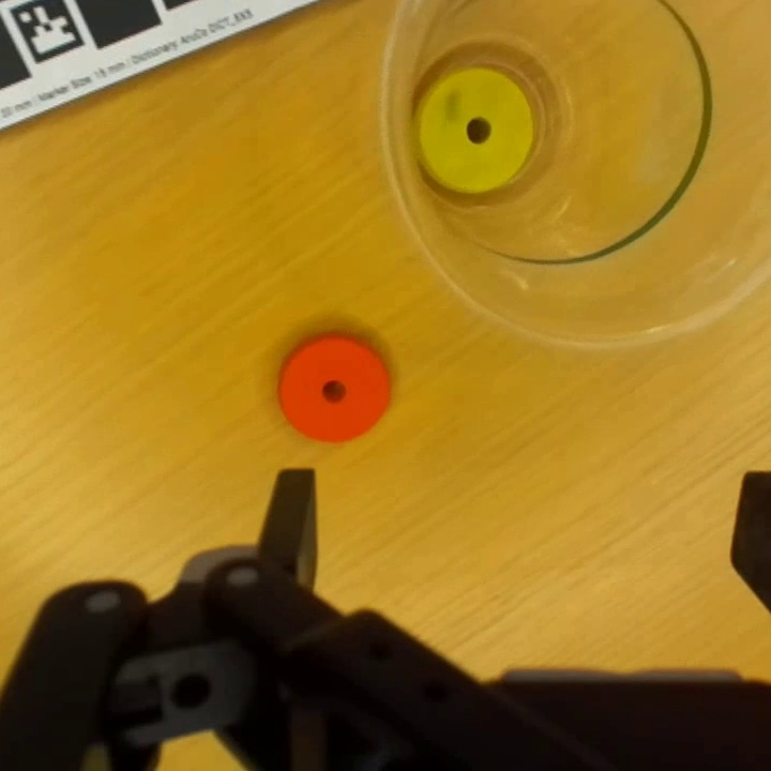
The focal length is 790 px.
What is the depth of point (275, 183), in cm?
24.7
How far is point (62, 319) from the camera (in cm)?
25.1
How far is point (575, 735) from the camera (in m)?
0.09
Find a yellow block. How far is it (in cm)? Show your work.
Pixel: (496, 151)
Edges: (470, 66), (480, 194)
Size in pixels = sqrt((480 - 470)**2 + (194 - 66)**2) = 128 px
True size ~ 3.8 cm
Depth = focal length * true size / size in pixels = 790 * 3.8 / 128 = 23.5 cm
